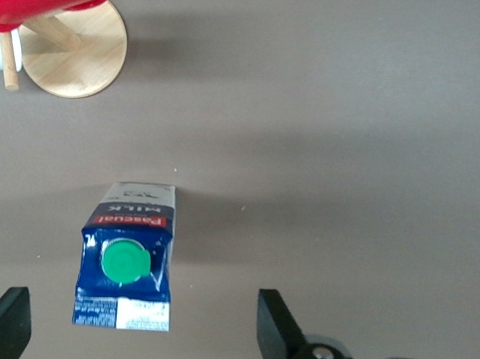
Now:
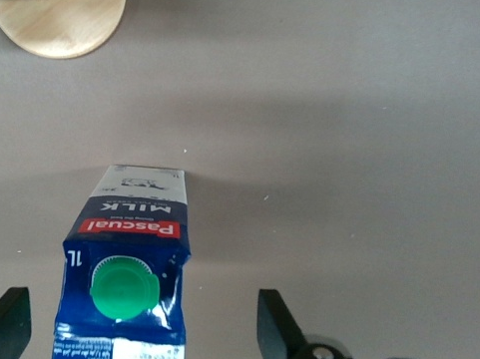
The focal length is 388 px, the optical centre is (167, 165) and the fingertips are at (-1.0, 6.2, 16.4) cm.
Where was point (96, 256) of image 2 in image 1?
[105, 239]
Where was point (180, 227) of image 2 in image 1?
[166, 220]
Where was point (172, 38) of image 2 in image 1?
[163, 80]
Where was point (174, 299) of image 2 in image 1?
[162, 270]
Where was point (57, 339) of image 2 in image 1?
[77, 299]
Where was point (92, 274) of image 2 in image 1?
[102, 251]
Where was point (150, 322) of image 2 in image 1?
[144, 286]
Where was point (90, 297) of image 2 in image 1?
[101, 268]
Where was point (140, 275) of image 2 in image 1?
[137, 251]
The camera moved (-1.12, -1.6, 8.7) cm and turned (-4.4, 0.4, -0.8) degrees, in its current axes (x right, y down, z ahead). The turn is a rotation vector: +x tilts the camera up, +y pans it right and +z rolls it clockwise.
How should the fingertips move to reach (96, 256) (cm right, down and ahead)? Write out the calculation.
Match in image 1: (105, 239)
Lens distortion: small
Corrected for the turn = (105, 239) rotated by (4.4, -0.4, 0.8) degrees = (102, 208)
Disparity in y = 208 - 256 = -48 px
Pixels from centre = 208 - 165 = 43 px
Depth = (focal length * move down - pixels from centre * move ahead) / disparity = (388 * (-1.6) - 43 * 8.7) / (-48) = (-620.8 - 374.1) / (-48) = -994.9 / (-48) = 20.7 cm
Right of the camera = (x - centre x) * depth / focal length = (96 - 167) * 20.7 / 388 = -3.8 cm
Down from the camera = (y - centre y) * depth / focal length = (256 - 165) * 20.7 / 388 = 4.9 cm
Offset = (right, down, depth) - fingertips = (-3.8, 4.9, 20.7) - (-1.0, 6.2, 16.4) = (-2.8, -1.3, 4.3) cm
Would closing now pinch that exact spot? no
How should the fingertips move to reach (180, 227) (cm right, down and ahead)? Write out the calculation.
Match in image 1: (166, 220)
Lens distortion: small
Corrected for the turn = (166, 220) rotated by (4.4, -0.4, 0.8) degrees = (163, 190)
Disparity in y = 190 - 227 = -37 px
Pixels from centre = 190 - 165 = 25 px
Depth = (focal length * move down - pixels from centre * move ahead) / disparity = (388 * (-1.6) - 25 * 8.7) / (-37) = (-620.8 - 217.5) / (-37) = -838.3 / (-37) = 22.7 cm
Right of the camera = (x - centre x) * depth / focal length = (180 - 167) * 22.7 / 388 = 0.8 cm
Down from the camera = (y - centre y) * depth / focal length = (227 - 165) * 22.7 / 388 = 3.6 cm
Offset = (right, down, depth) - fingertips = (0.8, 3.6, 22.7) - (-1.0, 6.2, 16.4) = (1.8, -2.6, 6.3) cm
Would closing now pinch that exact spot? no
